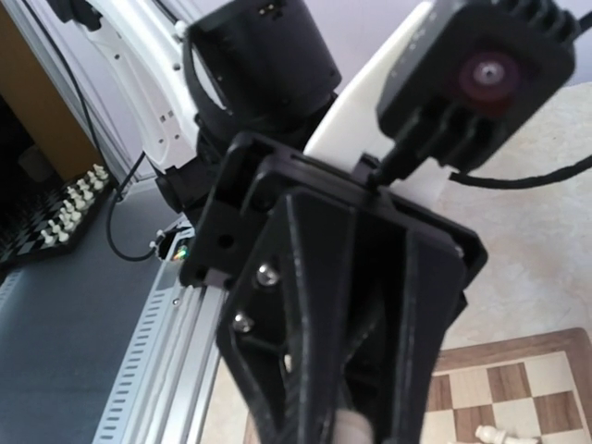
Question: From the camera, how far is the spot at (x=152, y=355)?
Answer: About 51.7 cm from the camera.

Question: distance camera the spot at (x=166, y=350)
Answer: About 51.6 cm from the camera.

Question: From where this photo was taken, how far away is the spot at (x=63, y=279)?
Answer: The spot at (x=63, y=279) sits about 71.3 cm away.

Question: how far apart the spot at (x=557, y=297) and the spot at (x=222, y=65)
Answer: Best guess: 35.6 cm.

